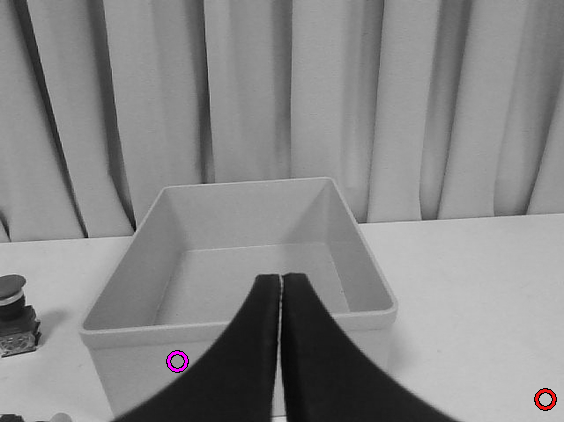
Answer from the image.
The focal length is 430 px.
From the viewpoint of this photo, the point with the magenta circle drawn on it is 13.1 inches away.
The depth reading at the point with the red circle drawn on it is 15.0 inches.
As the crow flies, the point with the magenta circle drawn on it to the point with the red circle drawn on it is 12.5 inches.
